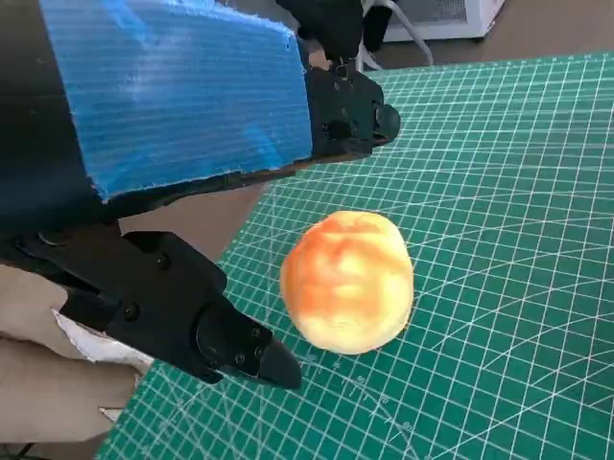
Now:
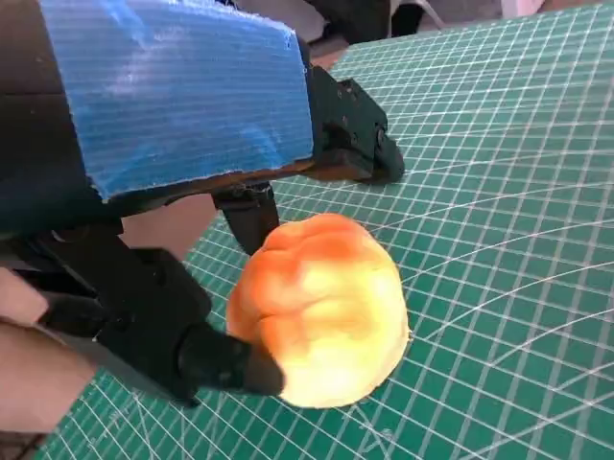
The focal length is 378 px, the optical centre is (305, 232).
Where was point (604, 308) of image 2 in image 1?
[565, 321]
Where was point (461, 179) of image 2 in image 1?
[451, 212]
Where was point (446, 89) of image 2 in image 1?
[432, 127]
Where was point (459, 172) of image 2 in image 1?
[448, 205]
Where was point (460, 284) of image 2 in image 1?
[457, 302]
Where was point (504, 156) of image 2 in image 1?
[485, 193]
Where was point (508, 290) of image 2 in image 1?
[494, 308]
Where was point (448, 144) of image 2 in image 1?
[438, 179]
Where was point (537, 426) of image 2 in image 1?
[520, 413]
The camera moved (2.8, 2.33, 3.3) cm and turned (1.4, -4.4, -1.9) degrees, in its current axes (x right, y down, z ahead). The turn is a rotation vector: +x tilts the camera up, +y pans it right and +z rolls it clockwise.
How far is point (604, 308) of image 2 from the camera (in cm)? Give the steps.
In image 1: (565, 321)
Lens distortion: small
Without the rotation = (565, 321) rotated by (-1.4, 4.4, 1.9) degrees = (609, 346)
Parallax in y = 346 − 308 = 38 px
Pixels from centre = 346 − 232 = 114 px
Depth = (focal length × move down − pixels from centre × move ahead) / parallax = (378 × 2.33 − 114 × 3.3) / 38 = (880.74 − 376.2) / 38 = 504.54 / 38 = 13.3 cm
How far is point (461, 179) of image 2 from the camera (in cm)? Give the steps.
In image 1: (451, 212)
Lens distortion: small
Without the rotation = (451, 212) rotated by (-1.4, 4.4, 1.9) degrees = (486, 226)
Parallax in y = 226 − 179 = 47 px
Pixels from centre = 226 − 232 = -6 px
Depth = (focal length × move down − pixels from centre × move ahead) / parallax = (378 × 2.33 − (-6) × 3.3) / 47 = (880.74 − (-19.8)) / 47 = 900.54 / 47 = 19.2 cm
